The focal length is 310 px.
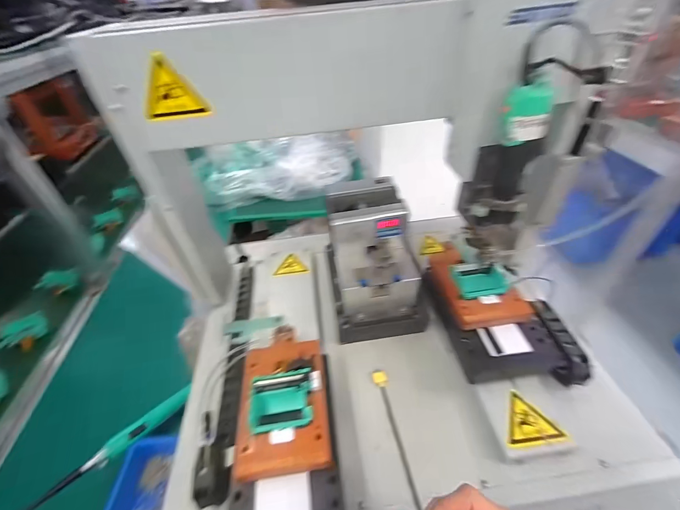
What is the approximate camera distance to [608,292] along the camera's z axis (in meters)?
1.485

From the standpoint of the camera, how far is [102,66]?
13.75 inches

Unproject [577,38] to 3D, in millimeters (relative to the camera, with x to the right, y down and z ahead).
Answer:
(310, -283, 408)

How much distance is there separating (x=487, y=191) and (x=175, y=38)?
458mm

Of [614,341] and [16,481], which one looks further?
[614,341]

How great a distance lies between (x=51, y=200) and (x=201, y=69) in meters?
0.546

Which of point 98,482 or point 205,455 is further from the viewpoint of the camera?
point 98,482

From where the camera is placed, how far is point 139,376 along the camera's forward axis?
0.838m

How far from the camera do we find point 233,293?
0.614 meters

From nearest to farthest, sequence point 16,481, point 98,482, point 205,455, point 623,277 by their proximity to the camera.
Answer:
point 205,455 → point 98,482 → point 16,481 → point 623,277

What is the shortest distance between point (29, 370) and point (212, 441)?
58.0 centimetres

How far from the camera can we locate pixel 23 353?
27.38 inches

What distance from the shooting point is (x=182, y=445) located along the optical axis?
0.412m

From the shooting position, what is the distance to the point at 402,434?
16.40 inches

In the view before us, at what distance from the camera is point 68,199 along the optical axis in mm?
1447

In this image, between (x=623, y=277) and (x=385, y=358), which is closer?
(x=385, y=358)

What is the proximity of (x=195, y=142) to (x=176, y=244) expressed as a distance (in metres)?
0.161

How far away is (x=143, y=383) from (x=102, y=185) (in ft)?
3.890

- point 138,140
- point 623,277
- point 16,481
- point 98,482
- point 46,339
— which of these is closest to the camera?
point 138,140

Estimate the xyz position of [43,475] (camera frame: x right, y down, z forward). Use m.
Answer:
(-0.566, 0.420, 0.596)

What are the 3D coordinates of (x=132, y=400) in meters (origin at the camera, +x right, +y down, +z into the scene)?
(-0.540, 0.379, 0.810)

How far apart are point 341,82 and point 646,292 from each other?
1.687 meters

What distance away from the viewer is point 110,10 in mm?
1384
